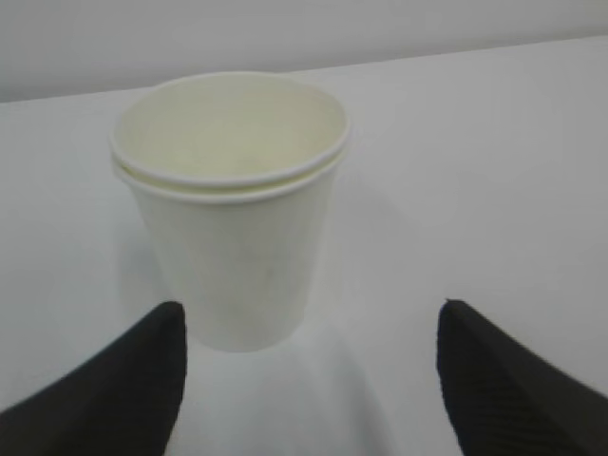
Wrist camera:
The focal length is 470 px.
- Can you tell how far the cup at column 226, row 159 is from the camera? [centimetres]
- It's about 18.4 cm away.
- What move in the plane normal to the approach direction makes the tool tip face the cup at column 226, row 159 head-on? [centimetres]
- 3.3 cm to the left and 2.6 cm up.
